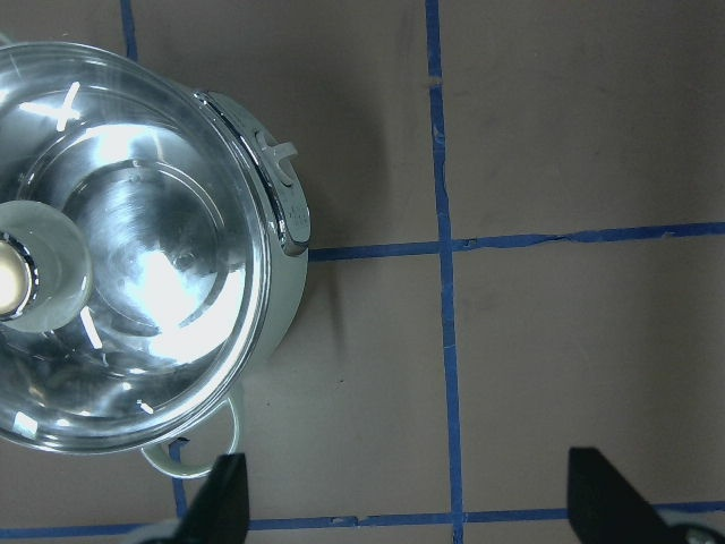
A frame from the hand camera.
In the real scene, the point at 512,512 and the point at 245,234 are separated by 13 inches, point to point.
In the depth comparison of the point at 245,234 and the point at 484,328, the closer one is the point at 245,234.
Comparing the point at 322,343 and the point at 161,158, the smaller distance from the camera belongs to the point at 161,158.
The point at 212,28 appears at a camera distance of 16 inches.
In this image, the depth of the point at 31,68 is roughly 12 inches.
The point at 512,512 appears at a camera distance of 18 inches.
